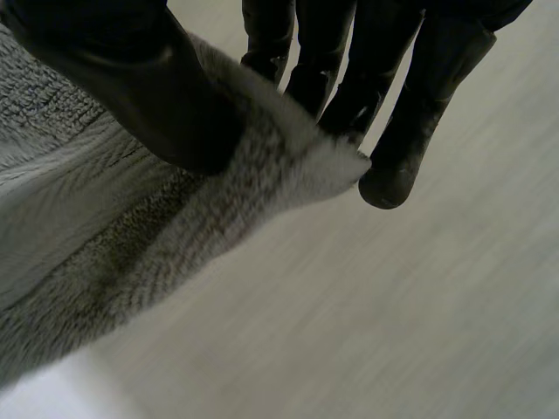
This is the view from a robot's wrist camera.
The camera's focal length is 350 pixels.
Seen from the camera, the point at (x=371, y=337) lies at a depth of 21.2 inches.
From the viewpoint of this photo, the point at (x=355, y=322) is 21.4 inches away.
distance from the point at (x=500, y=111) to the point at (x=371, y=337) is roughly 18.0 inches
From the lens, the point at (x=500, y=111) is about 23.9 inches away.
The distance from the camera to the point at (x=395, y=223) is 22.6 inches.
Looking through the camera, the point at (x=487, y=136) is about 23.6 inches away.
Looking through the camera, the point at (x=159, y=352) is about 21.6 inches away.
